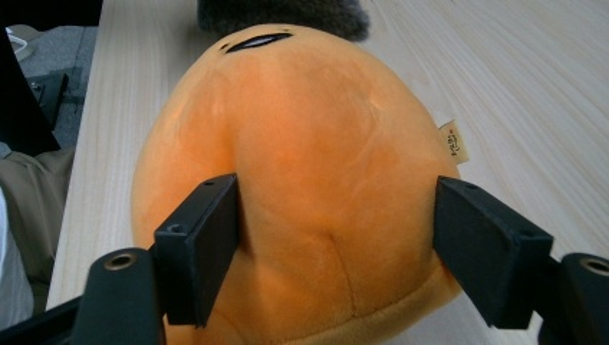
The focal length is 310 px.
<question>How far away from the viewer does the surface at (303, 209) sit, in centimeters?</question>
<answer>about 8.6 cm</answer>
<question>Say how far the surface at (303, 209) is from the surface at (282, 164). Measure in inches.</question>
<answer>about 0.5 in</answer>
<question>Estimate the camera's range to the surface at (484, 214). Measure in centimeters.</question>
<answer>about 7.0 cm</answer>
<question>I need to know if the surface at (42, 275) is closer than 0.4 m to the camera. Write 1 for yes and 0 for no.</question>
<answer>1</answer>
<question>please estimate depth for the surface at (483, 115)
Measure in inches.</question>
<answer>about 8.9 in</answer>
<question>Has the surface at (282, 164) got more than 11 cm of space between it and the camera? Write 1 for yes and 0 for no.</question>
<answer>0</answer>
